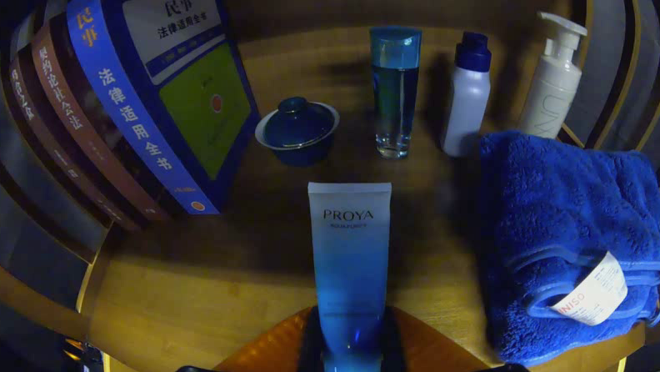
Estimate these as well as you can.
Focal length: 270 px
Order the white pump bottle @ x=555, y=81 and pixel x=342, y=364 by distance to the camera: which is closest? pixel x=342, y=364
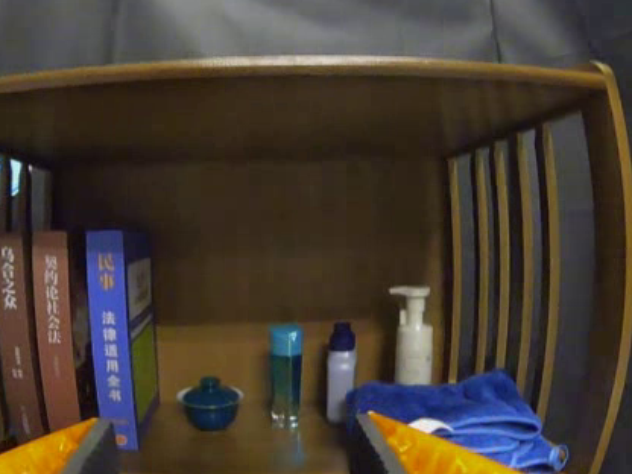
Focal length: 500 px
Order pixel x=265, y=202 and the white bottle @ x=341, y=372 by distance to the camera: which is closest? the white bottle @ x=341, y=372
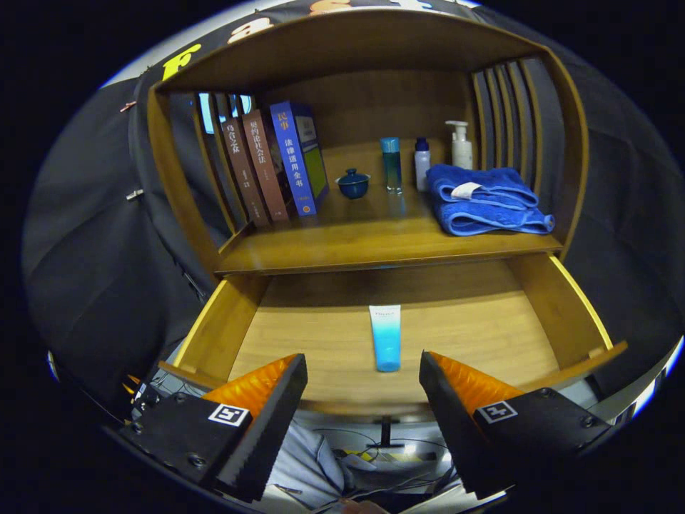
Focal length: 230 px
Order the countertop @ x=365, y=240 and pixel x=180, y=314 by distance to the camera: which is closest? the countertop @ x=365, y=240
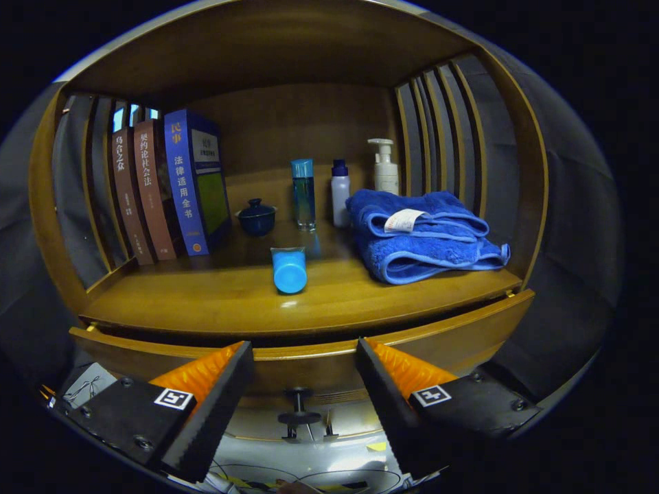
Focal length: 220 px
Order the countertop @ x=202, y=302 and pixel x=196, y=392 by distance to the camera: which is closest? pixel x=196, y=392
